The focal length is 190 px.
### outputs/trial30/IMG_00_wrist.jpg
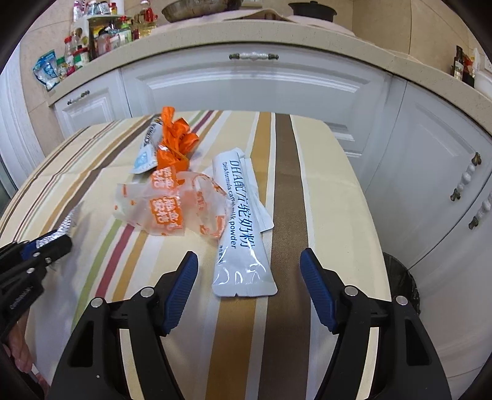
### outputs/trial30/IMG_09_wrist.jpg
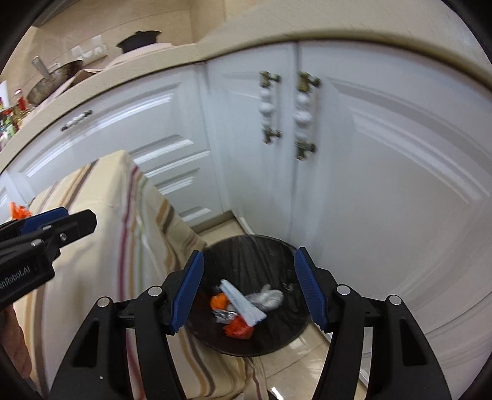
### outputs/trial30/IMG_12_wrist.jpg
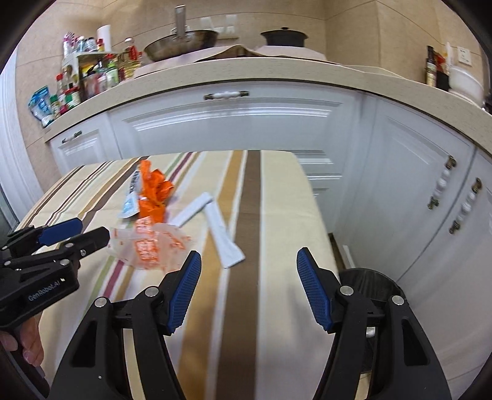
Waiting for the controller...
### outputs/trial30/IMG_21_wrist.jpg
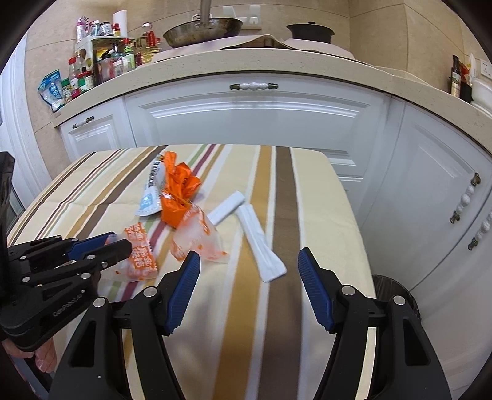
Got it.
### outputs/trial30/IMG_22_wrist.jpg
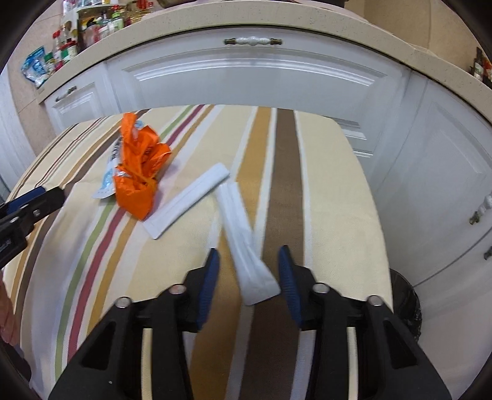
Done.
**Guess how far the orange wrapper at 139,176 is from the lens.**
13.5cm

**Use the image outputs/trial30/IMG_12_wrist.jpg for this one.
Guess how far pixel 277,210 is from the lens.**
24.4cm

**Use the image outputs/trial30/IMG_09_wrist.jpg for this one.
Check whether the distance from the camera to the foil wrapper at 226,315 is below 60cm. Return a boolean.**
True

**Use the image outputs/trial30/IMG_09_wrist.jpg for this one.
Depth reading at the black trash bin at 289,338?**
26.2cm

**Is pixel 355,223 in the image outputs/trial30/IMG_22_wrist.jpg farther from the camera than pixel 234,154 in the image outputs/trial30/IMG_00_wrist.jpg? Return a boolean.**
False

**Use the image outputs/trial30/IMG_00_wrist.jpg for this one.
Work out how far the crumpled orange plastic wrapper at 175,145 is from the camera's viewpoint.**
18.7cm

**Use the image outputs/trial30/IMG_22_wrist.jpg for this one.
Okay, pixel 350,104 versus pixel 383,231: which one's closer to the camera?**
Pixel 350,104

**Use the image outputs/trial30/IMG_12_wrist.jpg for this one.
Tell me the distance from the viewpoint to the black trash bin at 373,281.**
37.8cm

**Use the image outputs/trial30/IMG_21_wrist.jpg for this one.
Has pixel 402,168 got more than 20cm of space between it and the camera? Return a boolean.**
True

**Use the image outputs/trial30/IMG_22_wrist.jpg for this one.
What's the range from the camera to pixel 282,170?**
18.1cm

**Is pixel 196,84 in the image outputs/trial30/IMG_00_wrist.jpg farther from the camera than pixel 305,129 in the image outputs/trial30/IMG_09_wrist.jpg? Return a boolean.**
True

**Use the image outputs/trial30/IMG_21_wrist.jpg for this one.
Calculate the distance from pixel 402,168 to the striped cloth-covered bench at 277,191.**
42.8cm

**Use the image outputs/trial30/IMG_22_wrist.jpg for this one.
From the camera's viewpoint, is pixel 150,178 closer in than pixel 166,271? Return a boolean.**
False

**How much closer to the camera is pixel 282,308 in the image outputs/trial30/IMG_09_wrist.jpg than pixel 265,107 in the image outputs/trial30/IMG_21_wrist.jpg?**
9.3cm

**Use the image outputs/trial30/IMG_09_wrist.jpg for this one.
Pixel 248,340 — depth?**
30.2cm

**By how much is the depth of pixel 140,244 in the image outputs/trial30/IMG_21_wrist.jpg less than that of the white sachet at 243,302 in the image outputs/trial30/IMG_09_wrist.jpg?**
20.3cm

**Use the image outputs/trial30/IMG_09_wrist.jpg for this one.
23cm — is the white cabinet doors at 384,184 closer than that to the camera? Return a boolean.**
True

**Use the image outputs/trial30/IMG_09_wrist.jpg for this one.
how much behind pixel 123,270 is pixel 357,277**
6.8cm

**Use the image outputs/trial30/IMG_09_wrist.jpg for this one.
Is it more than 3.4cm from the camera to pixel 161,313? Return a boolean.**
True

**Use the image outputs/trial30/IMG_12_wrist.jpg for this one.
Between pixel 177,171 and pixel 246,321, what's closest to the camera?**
Pixel 246,321

